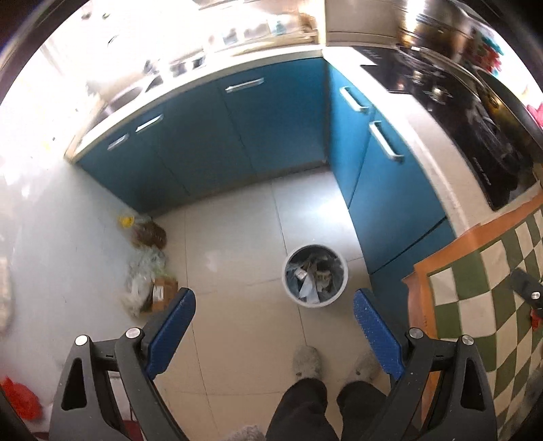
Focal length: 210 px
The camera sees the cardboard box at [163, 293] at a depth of nine hundred twenty-one millimetres.
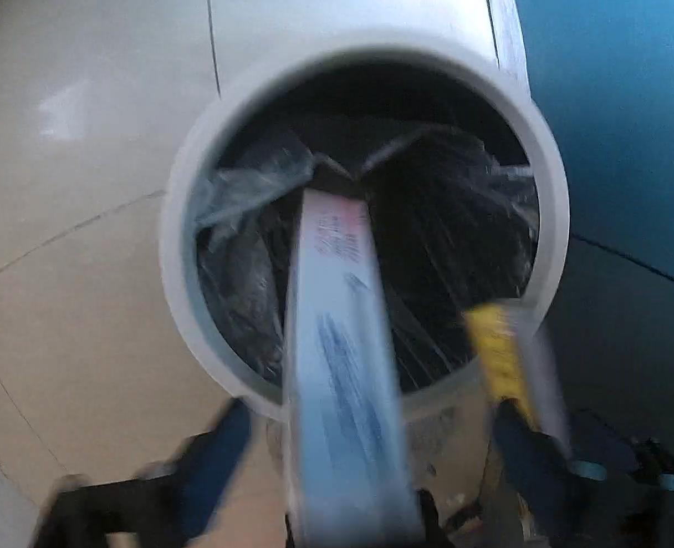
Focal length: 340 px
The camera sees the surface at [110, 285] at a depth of three hundred eighty-one millimetres.
